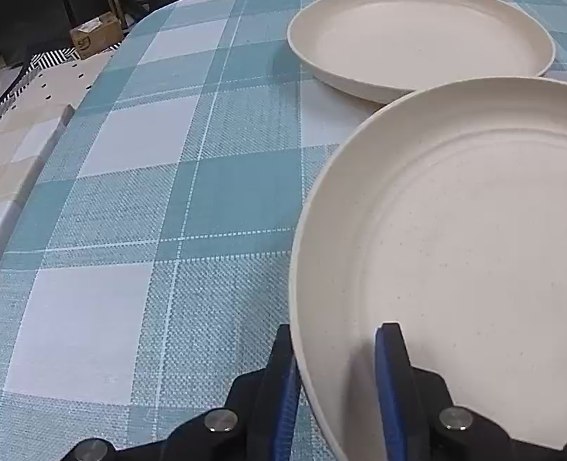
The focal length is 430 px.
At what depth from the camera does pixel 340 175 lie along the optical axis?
0.17 metres

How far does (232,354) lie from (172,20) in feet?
1.55

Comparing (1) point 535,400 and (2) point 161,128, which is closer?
(1) point 535,400

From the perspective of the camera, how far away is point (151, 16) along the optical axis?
1.768 feet

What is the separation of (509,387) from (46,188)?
346 mm

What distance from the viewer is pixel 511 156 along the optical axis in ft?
0.66

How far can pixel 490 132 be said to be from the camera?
0.685 feet

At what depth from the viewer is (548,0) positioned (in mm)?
434

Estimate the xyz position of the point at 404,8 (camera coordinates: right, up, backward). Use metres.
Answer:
(0.126, 0.244, -0.412)

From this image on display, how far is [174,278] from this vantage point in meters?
0.24

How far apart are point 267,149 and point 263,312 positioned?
0.13 meters

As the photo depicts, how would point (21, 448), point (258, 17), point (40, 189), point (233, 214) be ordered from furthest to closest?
point (258, 17)
point (40, 189)
point (233, 214)
point (21, 448)

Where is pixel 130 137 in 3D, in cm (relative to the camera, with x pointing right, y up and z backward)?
(-12.9, 7.6, -33.9)

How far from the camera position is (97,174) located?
31.5 centimetres

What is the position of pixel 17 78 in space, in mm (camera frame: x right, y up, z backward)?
(-1514, 821, -1962)

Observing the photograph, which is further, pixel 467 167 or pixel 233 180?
pixel 233 180

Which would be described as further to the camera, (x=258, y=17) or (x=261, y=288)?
(x=258, y=17)

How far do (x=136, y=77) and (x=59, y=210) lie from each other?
18.7 cm

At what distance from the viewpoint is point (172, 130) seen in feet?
1.09

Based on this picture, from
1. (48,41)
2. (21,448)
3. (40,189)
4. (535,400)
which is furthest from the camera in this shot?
(48,41)

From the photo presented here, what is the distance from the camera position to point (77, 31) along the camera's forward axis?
182.5 centimetres

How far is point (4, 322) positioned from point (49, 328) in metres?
0.04

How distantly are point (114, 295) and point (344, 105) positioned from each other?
21.2 centimetres
